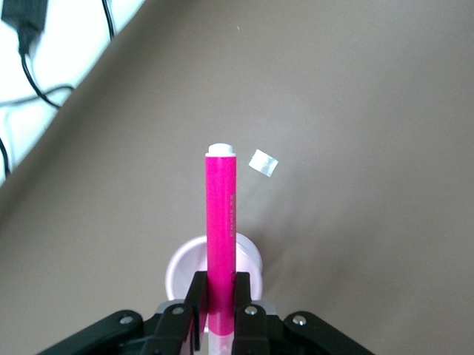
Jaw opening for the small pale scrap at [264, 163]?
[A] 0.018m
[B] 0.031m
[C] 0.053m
[B]
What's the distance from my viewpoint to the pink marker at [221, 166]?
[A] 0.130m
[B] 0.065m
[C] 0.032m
[A]
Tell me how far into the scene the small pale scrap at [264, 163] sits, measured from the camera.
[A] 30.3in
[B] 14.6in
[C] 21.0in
[B]
